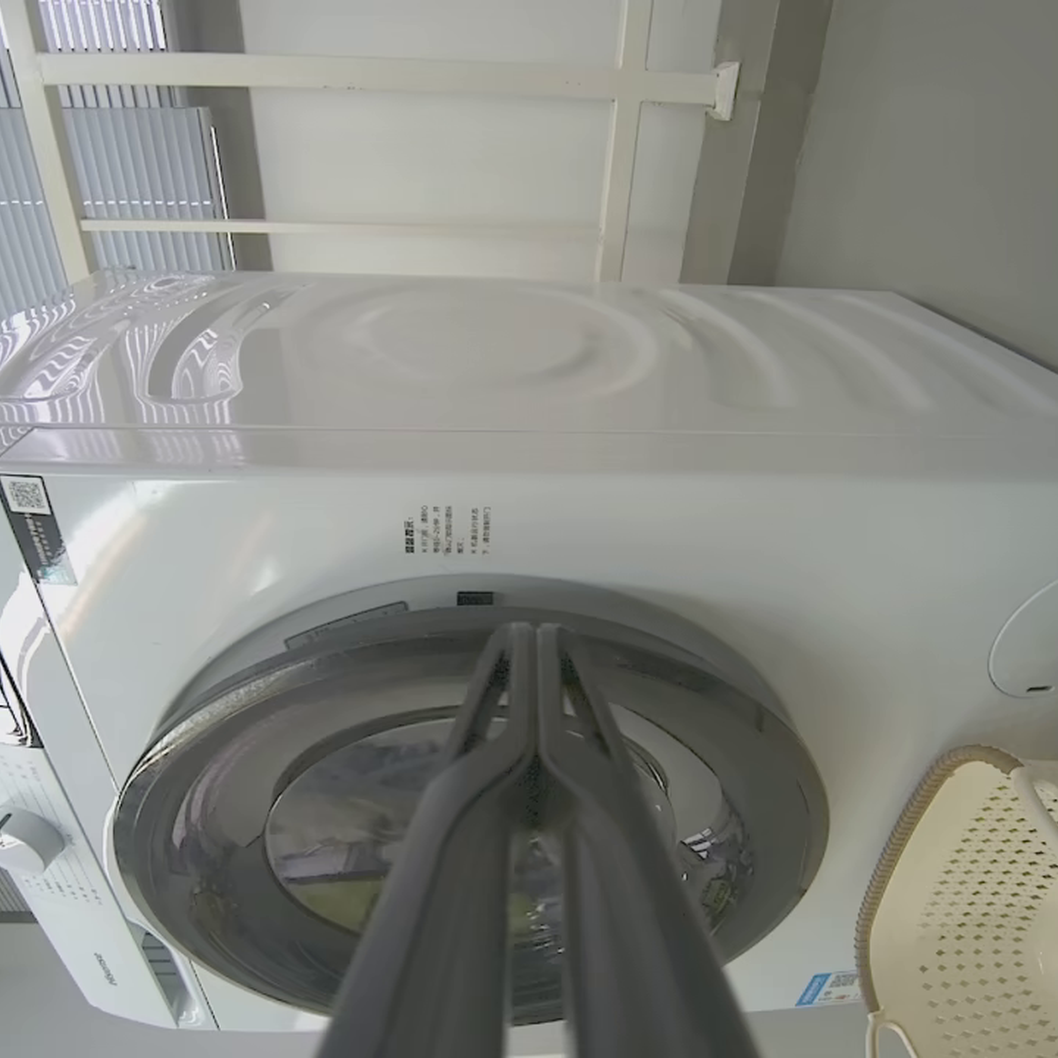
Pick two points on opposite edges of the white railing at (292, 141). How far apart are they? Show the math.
Actual span ≈ 74.6 cm
Edges: (31, 141), (637, 141)
Span in the image = 637 - 31 = 606 px
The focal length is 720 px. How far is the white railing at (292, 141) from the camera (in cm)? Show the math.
Distance from the camera = focal length × actual span / span in the image = 720 × 74.6 / 606 = 88.6 cm
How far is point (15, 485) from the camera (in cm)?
32.3
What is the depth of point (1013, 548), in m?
0.38
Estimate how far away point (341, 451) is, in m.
0.35
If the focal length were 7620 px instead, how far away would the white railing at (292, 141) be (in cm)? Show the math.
Distance from the camera = focal length × actual span / span in the image = 7620 × 74.6 / 606 = 938.0 cm
